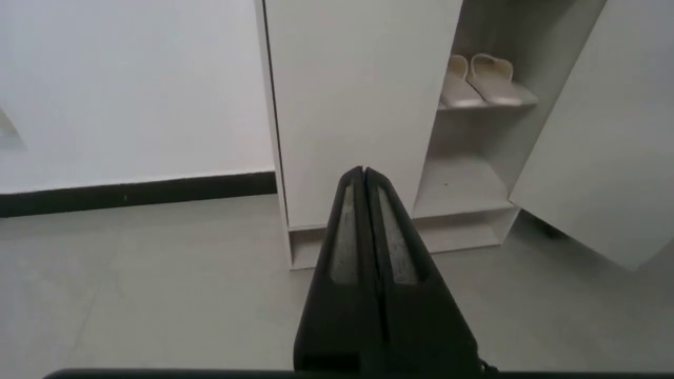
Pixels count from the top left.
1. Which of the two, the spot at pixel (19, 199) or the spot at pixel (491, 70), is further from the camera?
the spot at pixel (19, 199)
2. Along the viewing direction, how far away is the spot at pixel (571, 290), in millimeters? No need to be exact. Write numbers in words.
seven hundred thirty-one millimetres
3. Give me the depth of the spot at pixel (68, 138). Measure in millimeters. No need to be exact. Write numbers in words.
seven hundred nineteen millimetres
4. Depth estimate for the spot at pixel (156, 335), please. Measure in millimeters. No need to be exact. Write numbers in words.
six hundred forty millimetres
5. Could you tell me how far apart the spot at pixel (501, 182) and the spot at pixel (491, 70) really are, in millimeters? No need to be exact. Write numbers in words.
two hundred forty-nine millimetres
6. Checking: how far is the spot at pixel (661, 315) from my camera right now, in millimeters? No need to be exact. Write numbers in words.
seven hundred six millimetres
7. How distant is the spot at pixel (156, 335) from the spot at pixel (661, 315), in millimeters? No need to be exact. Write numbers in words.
one thousand sixteen millimetres
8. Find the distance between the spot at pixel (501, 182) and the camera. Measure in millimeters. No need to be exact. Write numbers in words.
seven hundred sixty-six millimetres
